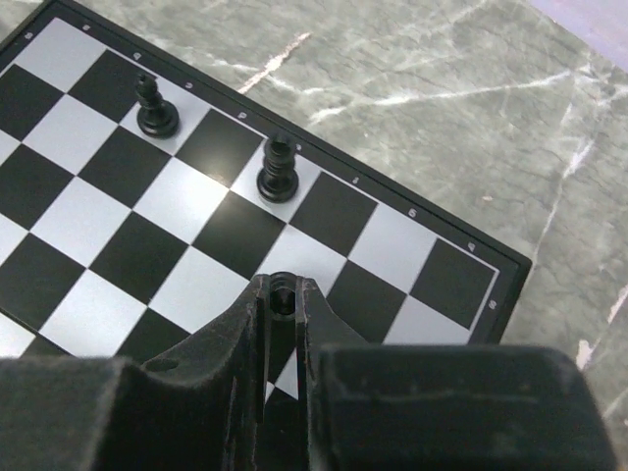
(1) Need to know the nearer one: the spot at pixel [444, 428] or the spot at pixel [533, 86].
Solution: the spot at pixel [444, 428]
(2) Am I right that the spot at pixel [148, 246] is closer to the camera than the spot at pixel [604, 340], or not?
Solution: yes
(3) Report the depth value at the spot at pixel [331, 65]. Roughly is fine. Spell it out.
Solution: twenty-four centimetres
(4) Report the depth value at the spot at pixel [563, 145]. Roughly is fine. Spell it out.
Solution: twenty-four centimetres
(5) Depth estimate for the spot at pixel [464, 65], please. Roughly is fine. Spell it out.
Solution: twenty-five centimetres
(6) Distance of the spot at pixel [604, 340] relative to the spot at pixel [444, 428]? Roughly is fine. Spell it out.
Solution: twenty-three centimetres
